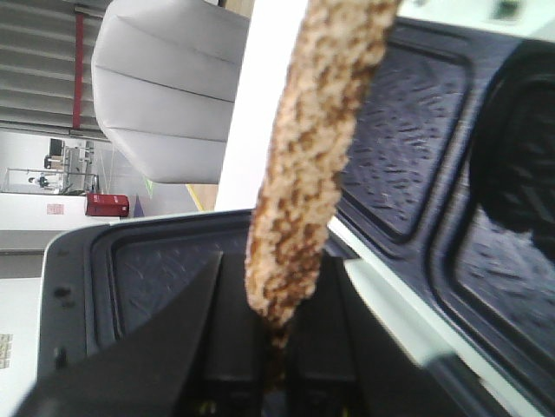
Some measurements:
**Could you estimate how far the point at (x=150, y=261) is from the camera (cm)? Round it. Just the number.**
27

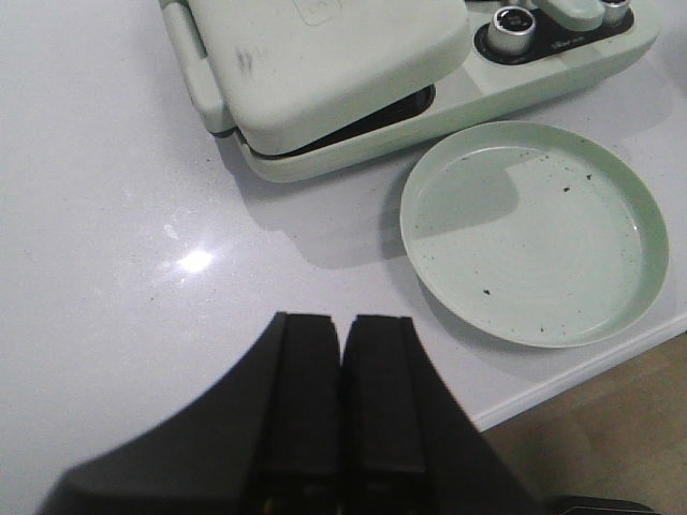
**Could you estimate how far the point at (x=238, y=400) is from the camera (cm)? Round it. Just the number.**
8

